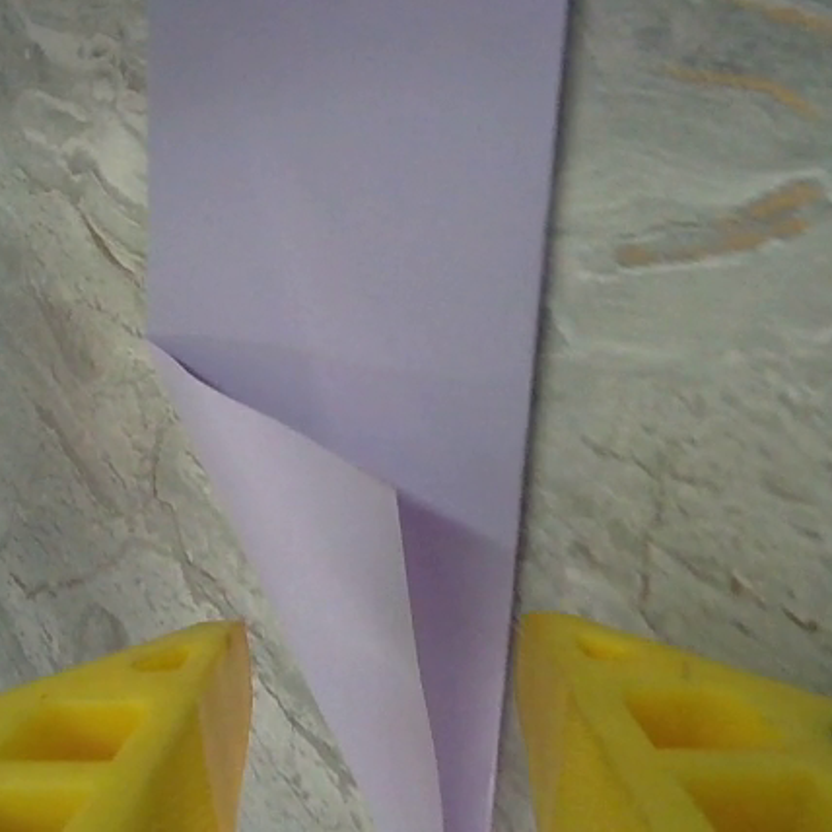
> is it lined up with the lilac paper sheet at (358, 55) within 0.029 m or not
nope
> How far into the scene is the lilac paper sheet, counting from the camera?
0.121 m
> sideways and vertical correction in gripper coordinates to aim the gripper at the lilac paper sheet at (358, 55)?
left 0.004 m, up 0.065 m
